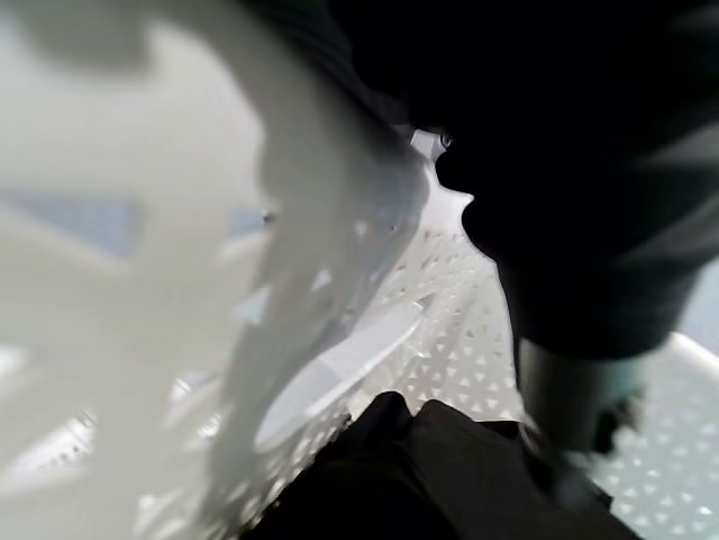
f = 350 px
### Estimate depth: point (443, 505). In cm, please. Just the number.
10.1

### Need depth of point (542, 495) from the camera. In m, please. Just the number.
0.105

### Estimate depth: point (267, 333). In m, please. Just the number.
0.073

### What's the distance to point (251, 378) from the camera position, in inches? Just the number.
3.0

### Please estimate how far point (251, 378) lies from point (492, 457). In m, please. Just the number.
0.085

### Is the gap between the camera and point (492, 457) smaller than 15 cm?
yes

